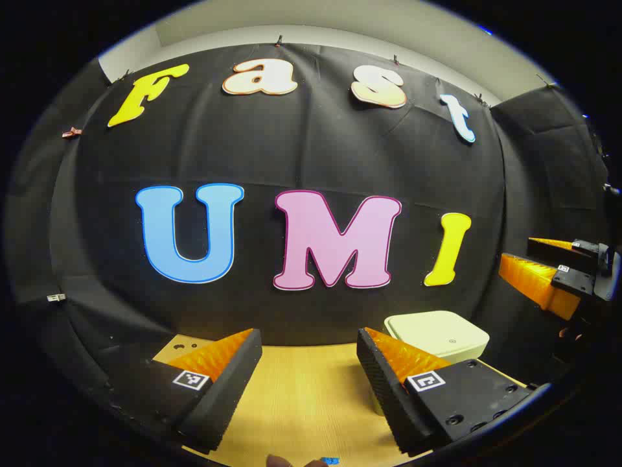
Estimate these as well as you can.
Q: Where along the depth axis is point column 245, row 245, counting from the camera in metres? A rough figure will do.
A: 0.51 m
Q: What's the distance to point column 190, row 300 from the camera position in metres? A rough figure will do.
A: 0.52 m
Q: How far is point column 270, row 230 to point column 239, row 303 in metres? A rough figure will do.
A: 0.26 m
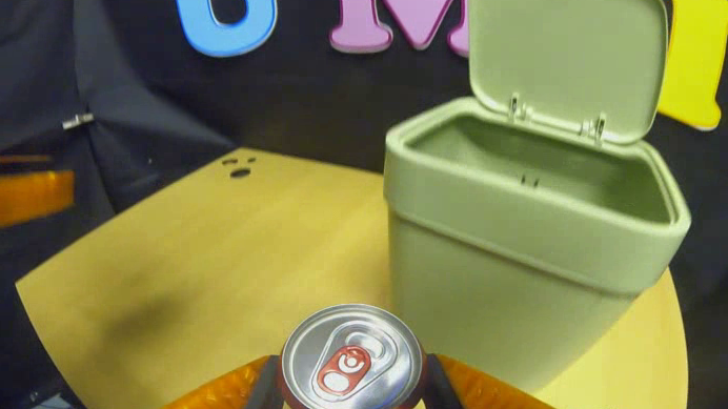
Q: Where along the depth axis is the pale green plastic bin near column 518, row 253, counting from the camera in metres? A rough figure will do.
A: 0.17 m
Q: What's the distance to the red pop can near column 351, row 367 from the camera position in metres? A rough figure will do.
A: 0.12 m
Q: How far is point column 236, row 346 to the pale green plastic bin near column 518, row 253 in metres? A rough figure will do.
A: 0.36 m
